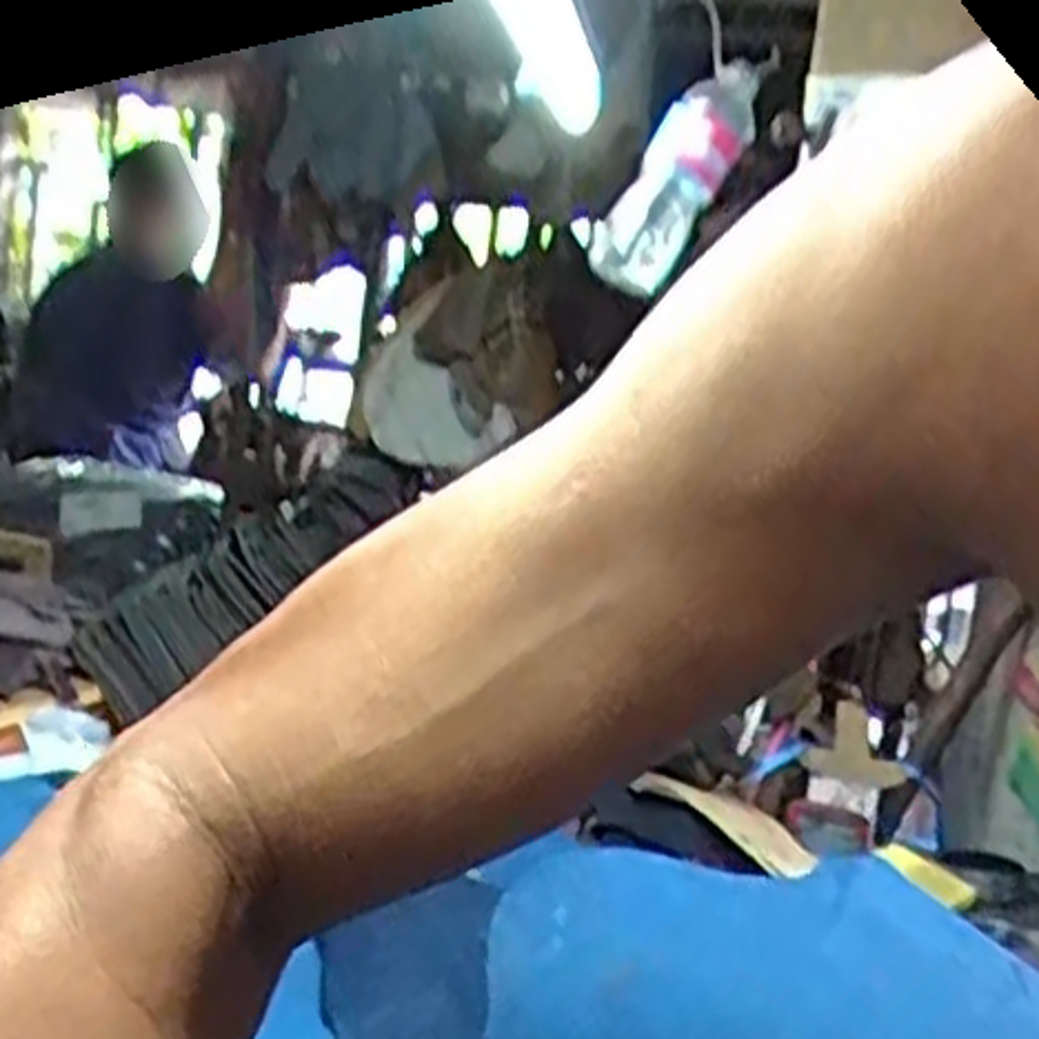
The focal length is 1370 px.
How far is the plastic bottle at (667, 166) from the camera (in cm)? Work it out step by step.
Edges: (745, 62), (611, 285)
True size ≈ 21.4 cm
Size in pixels = √((745 − 611)² + (285 − 62)²) = 260 px
Depth = focal length × true size ÷ size in pixels = 1370 × 21.4 ÷ 260 = 112.8 cm
